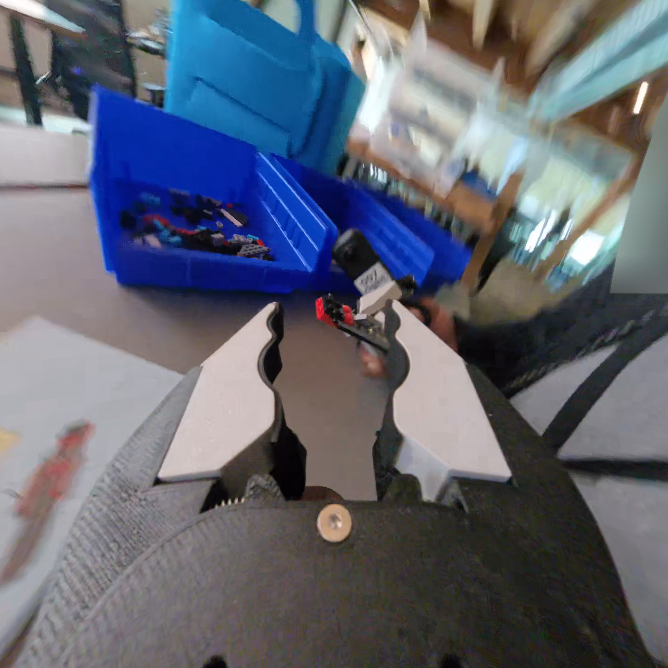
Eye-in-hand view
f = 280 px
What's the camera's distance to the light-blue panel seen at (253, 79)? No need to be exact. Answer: 0.48 meters
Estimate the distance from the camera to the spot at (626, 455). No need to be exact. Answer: 0.20 meters
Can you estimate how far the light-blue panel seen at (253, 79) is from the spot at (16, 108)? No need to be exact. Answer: 3.23 meters
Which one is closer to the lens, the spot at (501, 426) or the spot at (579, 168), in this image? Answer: the spot at (501, 426)
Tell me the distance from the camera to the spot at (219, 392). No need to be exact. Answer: 0.08 meters
